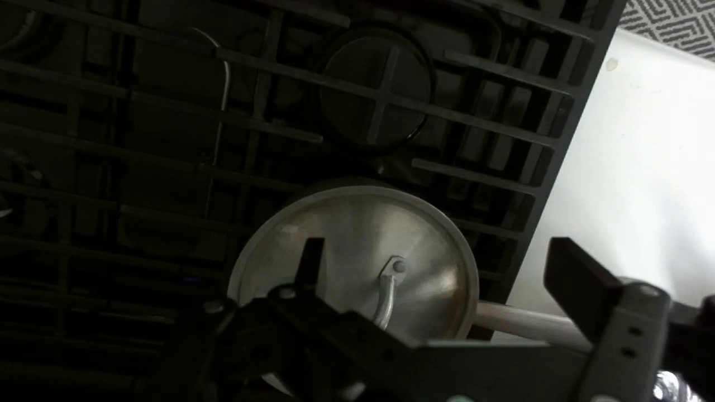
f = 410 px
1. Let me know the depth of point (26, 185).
From where the picture was taken, point (26, 185) is about 36.0 cm away.
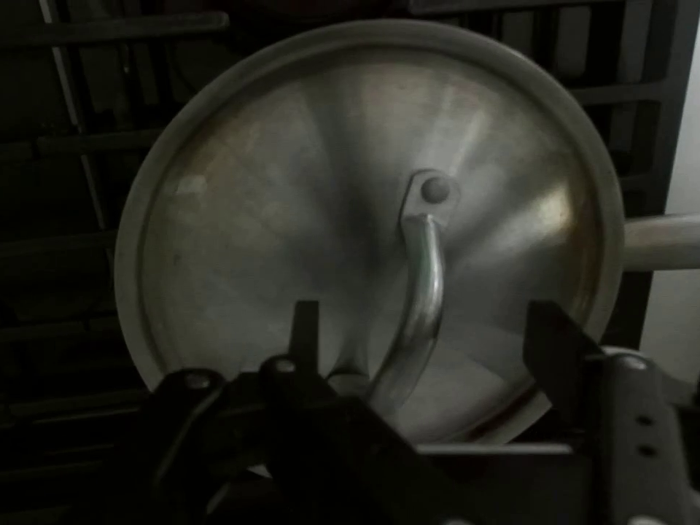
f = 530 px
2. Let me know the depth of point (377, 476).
From where the picture was taken, point (377, 476) is about 8.0 cm away.
